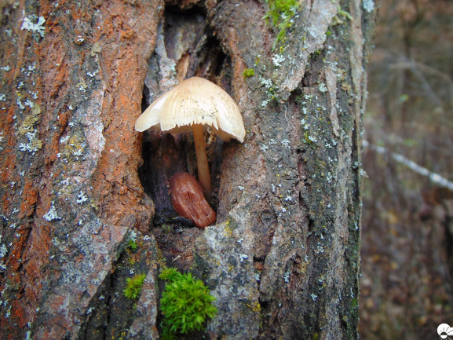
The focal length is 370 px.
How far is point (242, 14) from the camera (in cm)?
16.9
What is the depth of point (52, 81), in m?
0.152
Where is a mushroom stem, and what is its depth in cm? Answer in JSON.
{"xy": [202, 160], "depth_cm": 17.2}
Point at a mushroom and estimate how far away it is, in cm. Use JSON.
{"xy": [195, 117], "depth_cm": 15.0}
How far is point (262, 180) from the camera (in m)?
0.149
